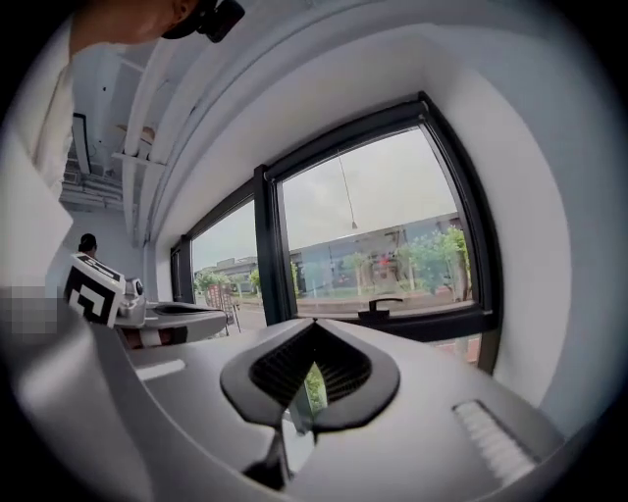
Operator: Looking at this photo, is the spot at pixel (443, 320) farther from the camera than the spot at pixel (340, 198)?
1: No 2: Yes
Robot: 1: No
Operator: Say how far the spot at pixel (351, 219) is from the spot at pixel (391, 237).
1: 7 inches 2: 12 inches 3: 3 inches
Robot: 1: 7 inches
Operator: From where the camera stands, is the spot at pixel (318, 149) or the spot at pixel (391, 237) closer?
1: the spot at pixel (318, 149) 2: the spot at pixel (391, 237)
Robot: 2: the spot at pixel (391, 237)
